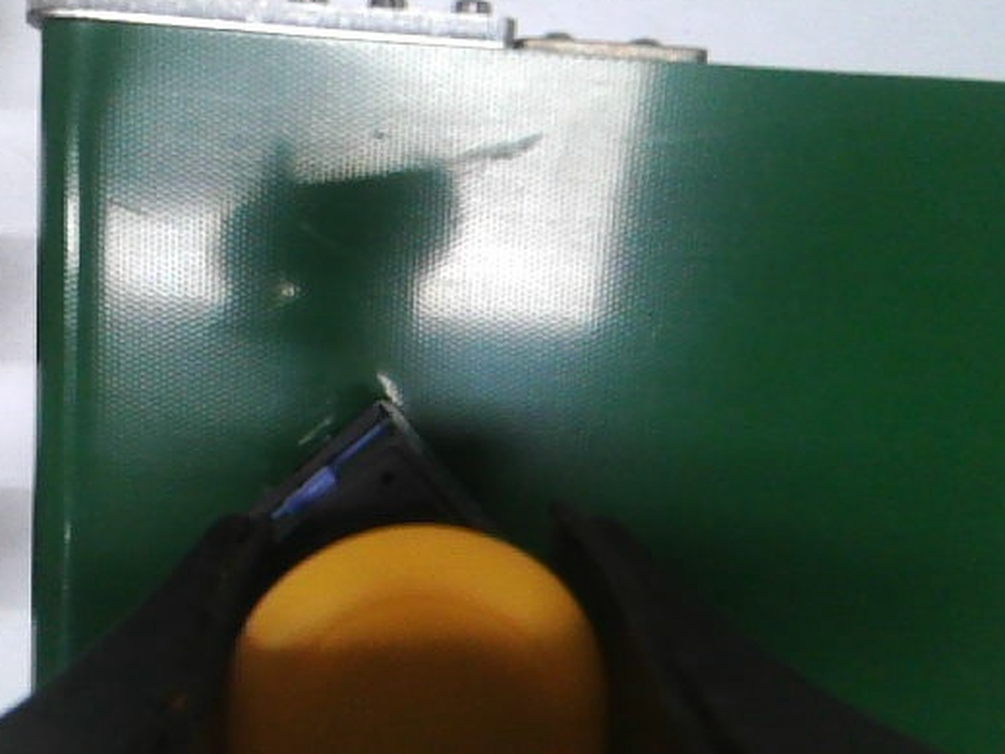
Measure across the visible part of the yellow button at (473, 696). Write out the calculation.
Actual size ≈ 3.9 cm
Endpoints: (229, 696), (605, 696)
Size in the image = 605 − 229 = 376 px
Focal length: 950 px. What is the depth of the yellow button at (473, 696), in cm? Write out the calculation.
Distance from the camera = focal length × actual size ÷ size in the image = 950 × 3.9 ÷ 376 = 9.9 cm
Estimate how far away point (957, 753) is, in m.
0.175
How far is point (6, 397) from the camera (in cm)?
22.8
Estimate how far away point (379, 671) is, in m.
0.095
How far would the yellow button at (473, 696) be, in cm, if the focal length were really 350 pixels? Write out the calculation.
Distance from the camera = focal length × actual size ÷ size in the image = 350 × 3.9 ÷ 376 = 3.6 cm
